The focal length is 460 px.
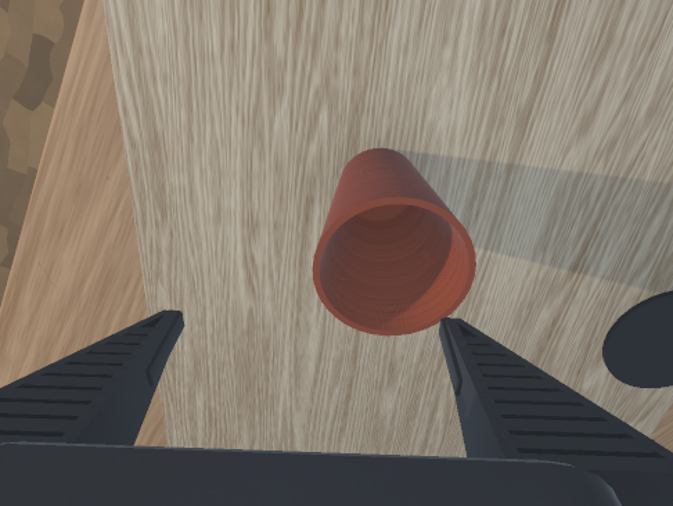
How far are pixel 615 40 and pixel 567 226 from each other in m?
0.110

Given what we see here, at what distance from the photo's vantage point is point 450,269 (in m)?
0.218

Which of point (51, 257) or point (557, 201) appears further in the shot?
point (51, 257)

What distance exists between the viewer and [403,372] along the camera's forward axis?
14.33 inches

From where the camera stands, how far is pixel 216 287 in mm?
326

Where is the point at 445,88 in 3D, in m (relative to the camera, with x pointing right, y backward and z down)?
(0.061, -0.257, -0.092)

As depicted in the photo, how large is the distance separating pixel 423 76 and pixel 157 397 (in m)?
0.322

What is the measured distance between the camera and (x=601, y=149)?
0.895 ft

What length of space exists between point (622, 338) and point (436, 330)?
13.6 centimetres

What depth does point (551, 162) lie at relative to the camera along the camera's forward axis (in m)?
0.277

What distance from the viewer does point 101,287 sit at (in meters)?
0.328

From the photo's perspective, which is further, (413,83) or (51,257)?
(51,257)

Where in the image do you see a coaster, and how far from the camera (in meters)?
(651,343), 0.340 meters

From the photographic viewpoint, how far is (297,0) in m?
0.237

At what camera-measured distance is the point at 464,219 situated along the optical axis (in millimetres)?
297

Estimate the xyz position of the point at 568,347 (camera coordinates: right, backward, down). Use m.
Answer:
(0.176, -0.349, 0.072)

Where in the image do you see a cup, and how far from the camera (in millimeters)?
[391,250], 266 millimeters

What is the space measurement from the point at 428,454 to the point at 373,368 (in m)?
0.116
